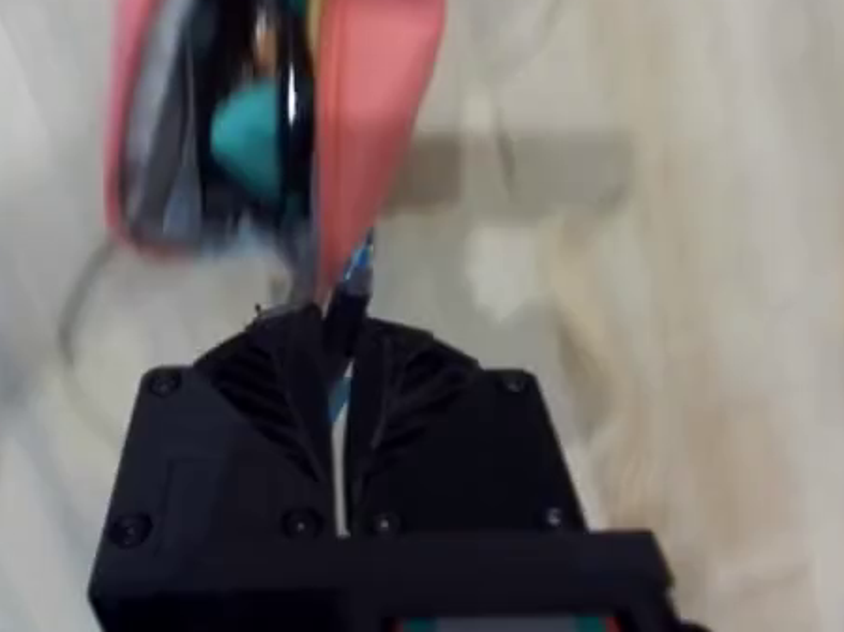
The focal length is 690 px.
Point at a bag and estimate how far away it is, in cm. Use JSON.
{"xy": [276, 47], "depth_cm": 24.7}
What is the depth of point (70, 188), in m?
0.294
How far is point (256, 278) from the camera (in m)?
0.304
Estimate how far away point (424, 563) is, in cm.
10.0
